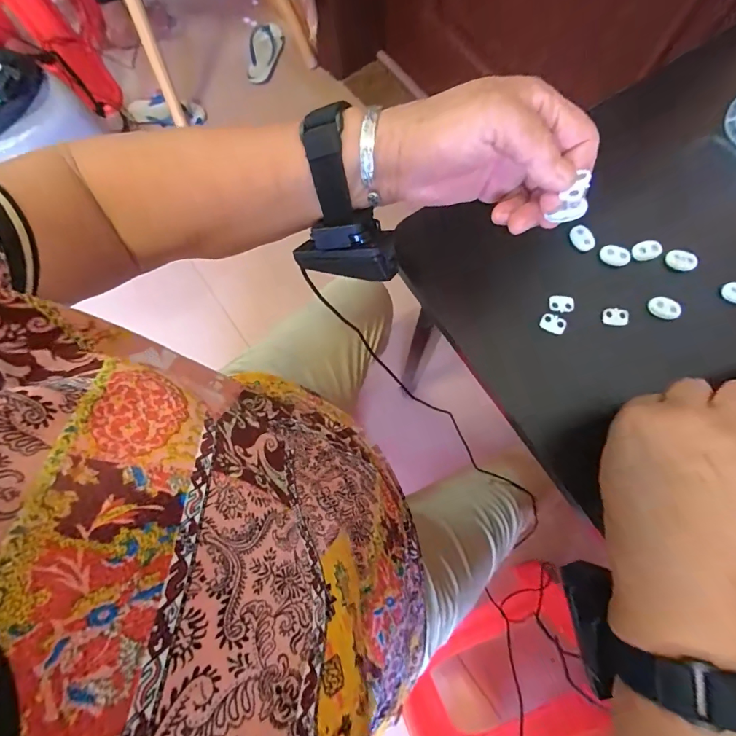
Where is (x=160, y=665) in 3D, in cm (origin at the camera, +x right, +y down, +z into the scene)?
(-8.0, 11.6, 16.2)

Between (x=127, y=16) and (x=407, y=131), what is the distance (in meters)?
1.630

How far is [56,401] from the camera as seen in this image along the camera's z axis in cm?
19.1

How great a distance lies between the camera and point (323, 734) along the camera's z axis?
0.182 m

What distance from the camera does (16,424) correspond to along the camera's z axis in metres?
0.177

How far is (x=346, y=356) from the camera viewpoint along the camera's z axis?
1.961ft

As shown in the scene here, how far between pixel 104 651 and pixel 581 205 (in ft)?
1.004

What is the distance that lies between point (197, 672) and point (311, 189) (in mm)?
255

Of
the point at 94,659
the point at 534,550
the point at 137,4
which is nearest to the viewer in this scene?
the point at 94,659

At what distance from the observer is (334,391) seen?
0.574 m

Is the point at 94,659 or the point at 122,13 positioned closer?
the point at 94,659

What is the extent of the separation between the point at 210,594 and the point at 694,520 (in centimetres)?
23.0

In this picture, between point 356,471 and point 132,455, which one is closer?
point 132,455

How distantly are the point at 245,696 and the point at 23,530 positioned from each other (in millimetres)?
109

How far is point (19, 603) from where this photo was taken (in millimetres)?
149

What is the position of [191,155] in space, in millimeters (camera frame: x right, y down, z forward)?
(-106, -127, 250)

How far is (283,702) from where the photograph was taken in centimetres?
17.8

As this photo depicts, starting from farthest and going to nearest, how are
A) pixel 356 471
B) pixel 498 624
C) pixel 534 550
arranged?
1. pixel 534 550
2. pixel 498 624
3. pixel 356 471

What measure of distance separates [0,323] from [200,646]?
0.183 m

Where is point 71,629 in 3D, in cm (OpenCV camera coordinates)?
(-11.0, 9.7, 15.5)

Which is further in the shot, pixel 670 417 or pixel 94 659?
pixel 670 417

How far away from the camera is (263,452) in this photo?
0.282m

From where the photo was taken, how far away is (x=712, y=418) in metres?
0.225
